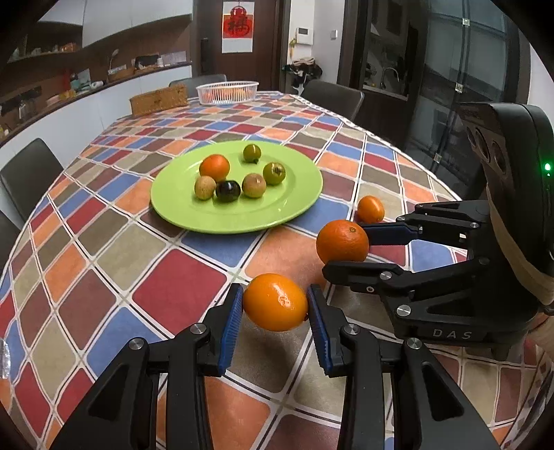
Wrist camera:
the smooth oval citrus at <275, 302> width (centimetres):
3.7
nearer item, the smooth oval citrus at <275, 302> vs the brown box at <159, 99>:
smooth oval citrus
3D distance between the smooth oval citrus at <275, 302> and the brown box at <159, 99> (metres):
0.958
